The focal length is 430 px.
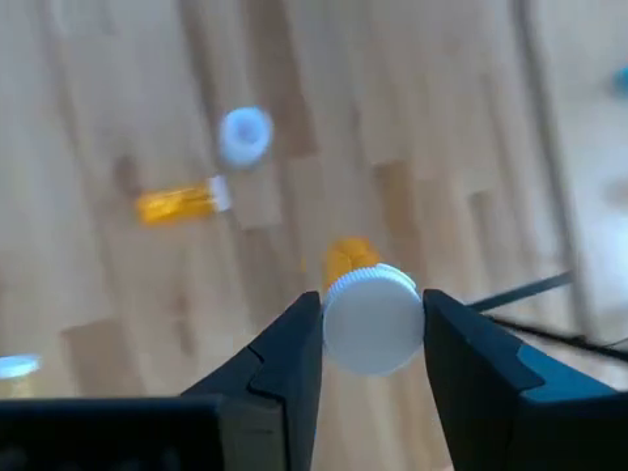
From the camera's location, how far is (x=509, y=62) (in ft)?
1.35

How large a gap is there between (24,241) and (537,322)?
45.2cm

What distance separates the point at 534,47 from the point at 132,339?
46.1 cm

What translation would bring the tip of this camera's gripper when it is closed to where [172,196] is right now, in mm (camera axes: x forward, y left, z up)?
(220, 124, 48)

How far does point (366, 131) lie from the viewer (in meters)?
0.37

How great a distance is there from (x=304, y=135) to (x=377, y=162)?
0.229 feet

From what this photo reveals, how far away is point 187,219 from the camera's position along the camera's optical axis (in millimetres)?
336

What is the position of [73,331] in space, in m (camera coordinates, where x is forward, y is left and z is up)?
(0.316, 0.174, -0.070)

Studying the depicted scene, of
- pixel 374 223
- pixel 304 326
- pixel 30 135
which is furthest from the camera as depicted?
pixel 374 223

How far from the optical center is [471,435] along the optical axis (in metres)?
0.07

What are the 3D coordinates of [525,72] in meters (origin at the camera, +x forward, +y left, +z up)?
(0.415, -0.214, 0.165)

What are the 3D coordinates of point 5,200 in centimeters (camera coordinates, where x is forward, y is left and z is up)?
(30.7, 21.6, 2.4)

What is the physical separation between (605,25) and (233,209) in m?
0.45

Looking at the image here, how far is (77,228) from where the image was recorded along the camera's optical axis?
31.8cm

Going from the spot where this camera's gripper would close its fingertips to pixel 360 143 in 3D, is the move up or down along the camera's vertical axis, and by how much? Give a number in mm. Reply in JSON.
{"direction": "up", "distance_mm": 100}

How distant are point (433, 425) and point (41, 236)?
36.1 centimetres

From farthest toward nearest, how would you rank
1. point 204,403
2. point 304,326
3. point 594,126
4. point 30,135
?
point 594,126 > point 30,135 > point 304,326 > point 204,403

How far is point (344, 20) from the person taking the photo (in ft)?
1.21

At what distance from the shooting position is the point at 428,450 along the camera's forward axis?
38.4 centimetres

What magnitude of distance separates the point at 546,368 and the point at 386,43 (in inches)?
14.61

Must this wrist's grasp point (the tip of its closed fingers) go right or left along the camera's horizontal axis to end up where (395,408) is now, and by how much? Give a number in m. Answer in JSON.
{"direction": "right", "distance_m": 0.058}

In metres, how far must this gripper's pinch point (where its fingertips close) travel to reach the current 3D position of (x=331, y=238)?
0.26

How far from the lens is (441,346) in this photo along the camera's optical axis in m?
0.09

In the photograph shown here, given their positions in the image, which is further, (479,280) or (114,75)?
(479,280)

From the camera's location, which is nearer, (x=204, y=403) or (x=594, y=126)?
(x=204, y=403)

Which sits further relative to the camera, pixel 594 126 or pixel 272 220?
pixel 594 126

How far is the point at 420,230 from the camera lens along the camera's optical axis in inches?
15.15
